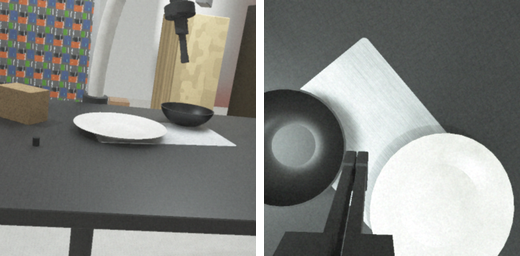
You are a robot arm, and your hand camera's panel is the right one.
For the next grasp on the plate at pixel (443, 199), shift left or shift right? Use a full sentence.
To bring the tool in line with the plate at pixel (443, 199), nudge it right.

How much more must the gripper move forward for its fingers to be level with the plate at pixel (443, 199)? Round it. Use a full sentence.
Projected onto the approach axis, the distance from the fingertips to the plate at pixel (443, 199) comes to 17 centimeters.

